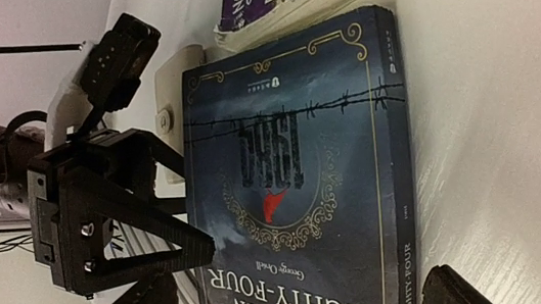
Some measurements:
Where in the image do you see any cover, and how far from the camera (in cm)?
=> x=301, y=201, 16.9 cm
